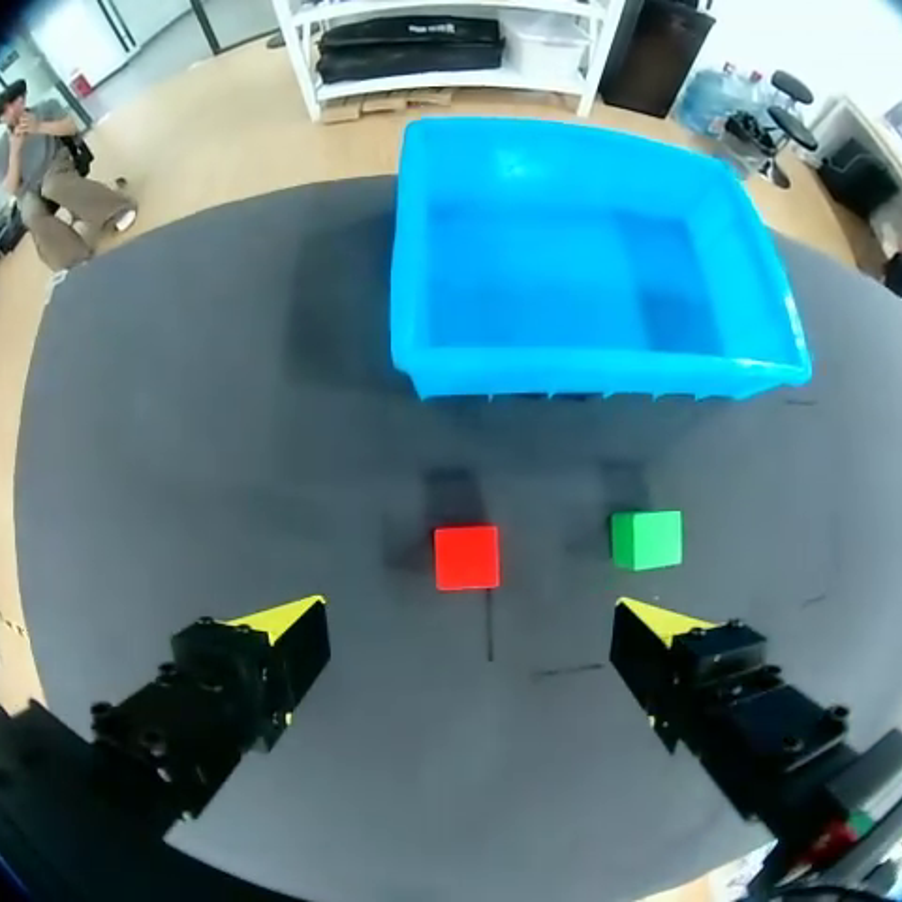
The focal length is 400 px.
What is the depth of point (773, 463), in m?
0.22
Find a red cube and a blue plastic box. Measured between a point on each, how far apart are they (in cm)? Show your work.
Red cube: pixel (468, 557), depth ≈ 18.1 cm
Blue plastic box: pixel (587, 264), depth ≈ 23.1 cm
Offset in the image plane ≈ 19.2 cm
Depth offset = 23.1 - 18.1 = 5.0 cm
Distance = sqrt(offset in the image plane^2 + depth offset^2) = sqrt(19.2^2 + 5.0^2) = 19.8 cm
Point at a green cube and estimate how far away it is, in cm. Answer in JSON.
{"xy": [643, 538], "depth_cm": 18.5}
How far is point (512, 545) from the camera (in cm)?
21.0
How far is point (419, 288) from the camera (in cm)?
17.1
